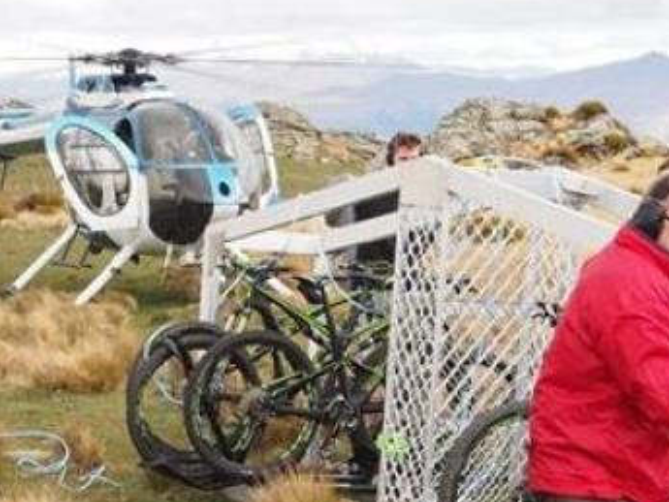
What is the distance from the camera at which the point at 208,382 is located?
34.9 feet

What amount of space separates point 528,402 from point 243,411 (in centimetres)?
275

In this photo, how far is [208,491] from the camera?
11.2 metres

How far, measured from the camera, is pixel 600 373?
5.55 m

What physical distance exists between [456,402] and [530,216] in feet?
3.93

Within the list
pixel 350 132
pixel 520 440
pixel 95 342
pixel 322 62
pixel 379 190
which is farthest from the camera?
pixel 350 132

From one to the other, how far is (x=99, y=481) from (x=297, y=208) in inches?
91.2

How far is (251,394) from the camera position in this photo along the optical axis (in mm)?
10637

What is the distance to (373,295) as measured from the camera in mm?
10746

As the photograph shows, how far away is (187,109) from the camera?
867 inches

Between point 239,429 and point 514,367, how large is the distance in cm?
249

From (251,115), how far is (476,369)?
1378cm

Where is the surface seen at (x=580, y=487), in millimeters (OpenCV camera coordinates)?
(787, 757, 5574)

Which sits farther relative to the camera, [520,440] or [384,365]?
[384,365]

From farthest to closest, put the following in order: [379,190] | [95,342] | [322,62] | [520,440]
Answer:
[322,62], [95,342], [379,190], [520,440]

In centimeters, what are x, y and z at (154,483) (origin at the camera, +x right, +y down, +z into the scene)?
(-120, 155, 1153)

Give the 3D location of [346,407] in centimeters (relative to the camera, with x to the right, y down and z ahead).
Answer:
(7, 94, 1041)

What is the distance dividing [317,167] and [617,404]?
47.4m

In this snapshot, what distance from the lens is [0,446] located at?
1267 cm

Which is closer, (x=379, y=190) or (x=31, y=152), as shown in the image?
(x=379, y=190)

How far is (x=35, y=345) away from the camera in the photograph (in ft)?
58.6

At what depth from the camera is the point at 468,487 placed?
8.52 m

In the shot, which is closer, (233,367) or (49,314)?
(233,367)
